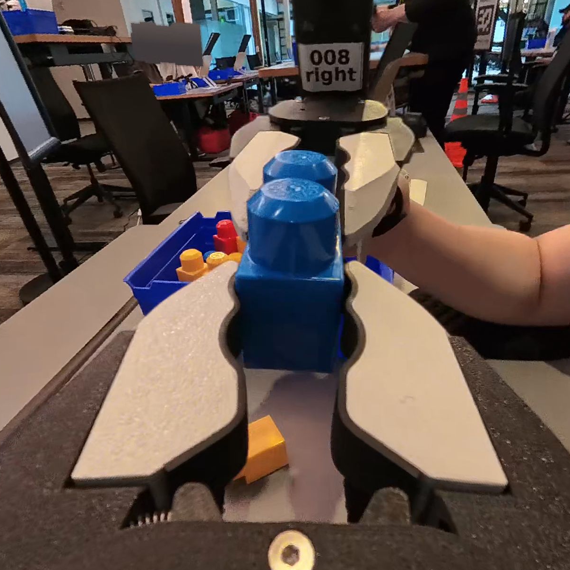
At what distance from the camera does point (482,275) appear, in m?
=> ~0.37 m
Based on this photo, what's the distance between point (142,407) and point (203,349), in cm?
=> ~2 cm
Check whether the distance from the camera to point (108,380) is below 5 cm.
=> no
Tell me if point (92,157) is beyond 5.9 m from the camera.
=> no
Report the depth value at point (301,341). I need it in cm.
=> ~12 cm
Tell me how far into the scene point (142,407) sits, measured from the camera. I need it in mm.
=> ~74 mm
